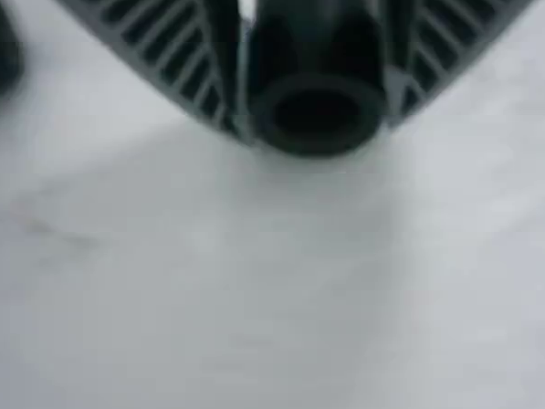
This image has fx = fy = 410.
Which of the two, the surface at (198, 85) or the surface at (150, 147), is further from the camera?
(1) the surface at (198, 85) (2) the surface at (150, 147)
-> 2
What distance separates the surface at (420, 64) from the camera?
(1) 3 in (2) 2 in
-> 1
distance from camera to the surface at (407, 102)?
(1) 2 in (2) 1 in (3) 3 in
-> 3
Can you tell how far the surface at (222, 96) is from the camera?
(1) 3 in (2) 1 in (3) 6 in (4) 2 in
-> 1
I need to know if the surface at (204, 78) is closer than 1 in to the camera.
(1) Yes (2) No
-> 2
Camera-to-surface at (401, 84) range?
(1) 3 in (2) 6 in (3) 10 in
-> 1
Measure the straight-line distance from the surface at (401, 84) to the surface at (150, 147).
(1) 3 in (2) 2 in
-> 1
